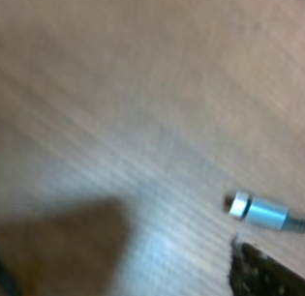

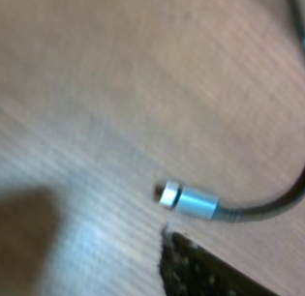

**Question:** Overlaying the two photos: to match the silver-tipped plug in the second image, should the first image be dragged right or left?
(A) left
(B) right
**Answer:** (A) left

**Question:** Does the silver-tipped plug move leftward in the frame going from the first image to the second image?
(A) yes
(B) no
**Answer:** (A) yes

